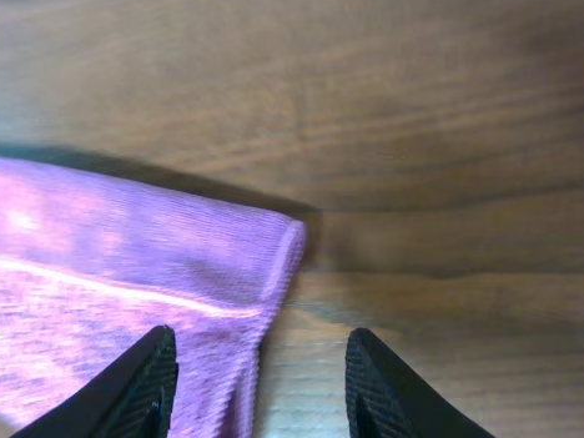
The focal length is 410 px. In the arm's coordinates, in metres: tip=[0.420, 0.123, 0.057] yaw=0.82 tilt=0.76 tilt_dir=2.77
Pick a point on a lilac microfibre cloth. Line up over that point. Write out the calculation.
Lilac microfibre cloth: at (34, 258)
Where the gripper would land: (317, 346)
Offset right in the picture ≈ -0.127 m
Offset up in the picture ≈ 0.036 m
Picture right, in the arm's axes = (cos(yaw), sin(yaw)) = (cos(0.82), sin(0.82)) = (0.682, 0.731)
Picture up, in the arm's axes = (-sin(yaw), cos(yaw)) = (-0.731, 0.682)
Move = offset right · picture right + offset up · picture up = -0.127 · (0.682, 0.731) + 0.036 · (-0.731, 0.682) = (-0.113, -0.068) m
Target = tip + move = (0.420, 0.123) + (-0.113, -0.068) = (0.307, 0.055) m
Distance to move = √((-0.113)² + (-0.068)²) = 0.132 m
Lined up already (within 0.02 m)? 0.132 ≥ 0.02, so no
